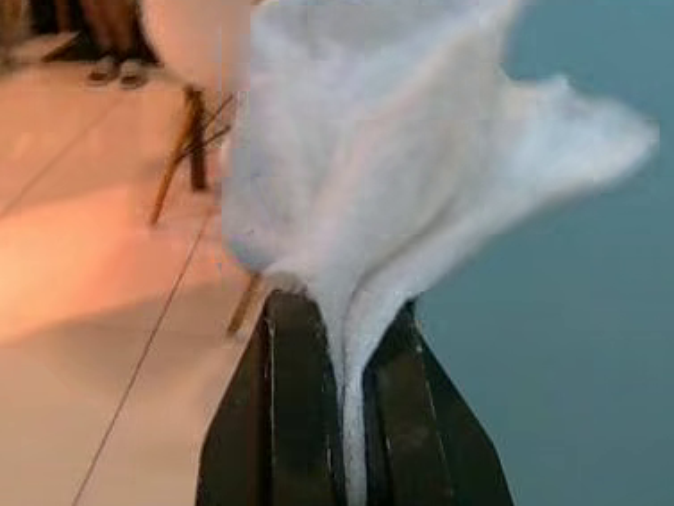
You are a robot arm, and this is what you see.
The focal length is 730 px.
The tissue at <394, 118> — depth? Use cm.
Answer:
10.2
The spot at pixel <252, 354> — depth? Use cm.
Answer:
8.2
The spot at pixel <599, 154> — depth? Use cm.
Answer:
10.9
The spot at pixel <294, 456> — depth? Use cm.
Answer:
7.0
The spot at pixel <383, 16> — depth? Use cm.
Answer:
11.4
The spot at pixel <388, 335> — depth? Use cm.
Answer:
8.7
